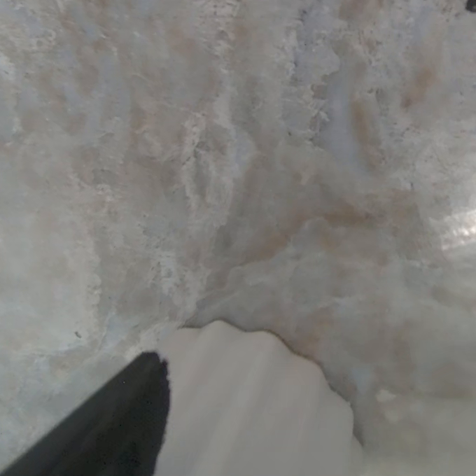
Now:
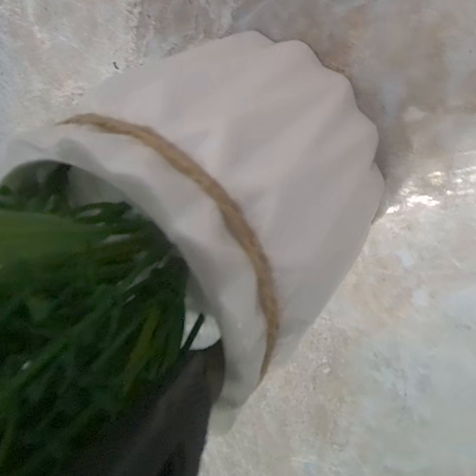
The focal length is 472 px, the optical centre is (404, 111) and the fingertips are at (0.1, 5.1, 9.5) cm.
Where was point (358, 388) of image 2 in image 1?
out of view
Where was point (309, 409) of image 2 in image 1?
out of view
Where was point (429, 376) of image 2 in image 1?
out of view
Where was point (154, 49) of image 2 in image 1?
[117, 324]
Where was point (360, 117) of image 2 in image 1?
[334, 399]
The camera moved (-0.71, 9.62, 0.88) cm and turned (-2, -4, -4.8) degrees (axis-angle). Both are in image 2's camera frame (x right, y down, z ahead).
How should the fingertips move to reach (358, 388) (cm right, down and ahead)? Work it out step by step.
Match in image 1: out of view, so can't triangulate
Estimated depth ≈ 24.7 cm
Right of the camera ≈ -2.4 cm
Down from the camera ≈ 13.5 cm
From the fingertips = (right, down, depth) - fingertips = (-2.4, 13.5, 24.7) - (0.1, 5.1, 9.5) = (-2.5, 8.4, 15.2) cm
Between the fingers? no
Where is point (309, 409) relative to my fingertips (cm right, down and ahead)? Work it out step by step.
Match in image 1: out of view, so can't triangulate
Estimated depth ≈ 26.7 cm
Right of the camera ≈ -5.3 cm
Down from the camera ≈ 15.7 cm
From the fingertips = (right, down, depth) - fingertips = (-5.3, 15.7, 26.7) - (0.1, 5.1, 9.5) = (-5.4, 10.6, 17.2) cm
Between the fingers? no
